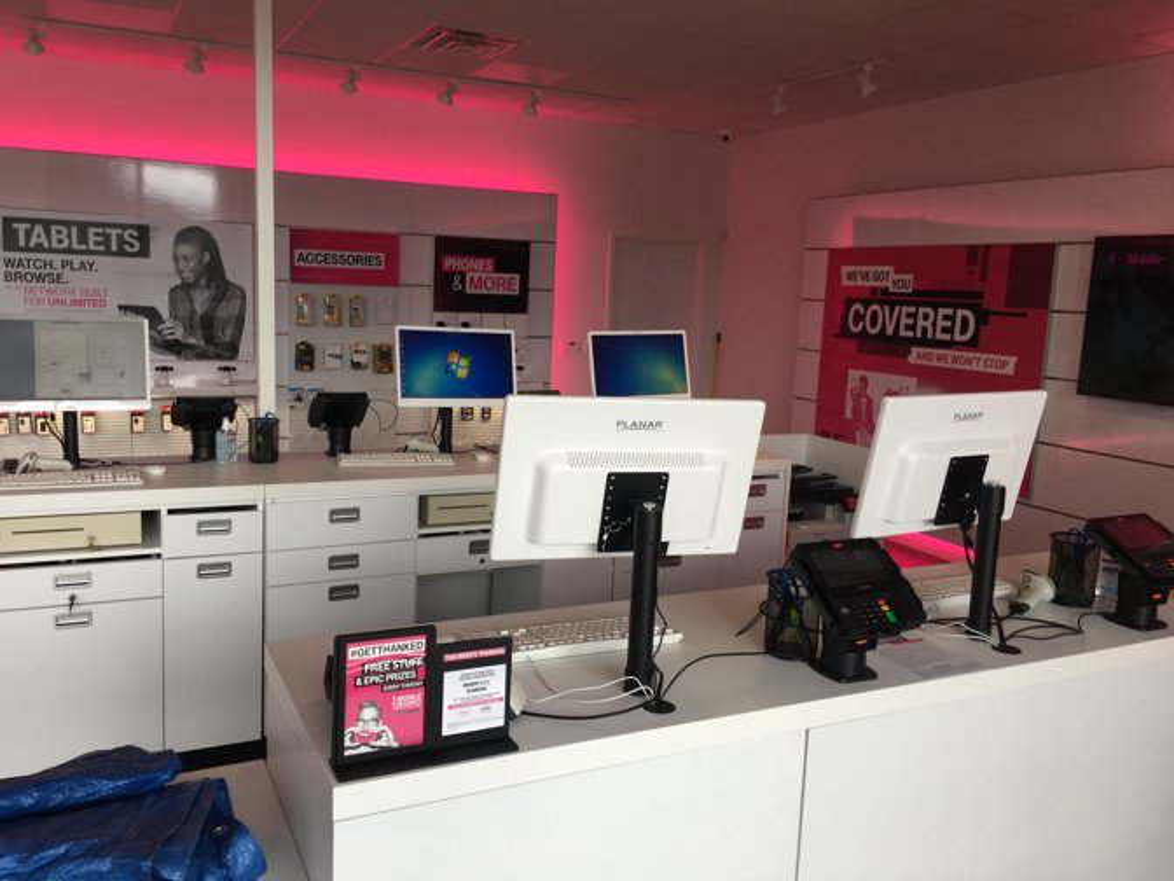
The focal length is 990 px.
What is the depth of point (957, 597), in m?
2.875
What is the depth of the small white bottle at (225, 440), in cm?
412.1
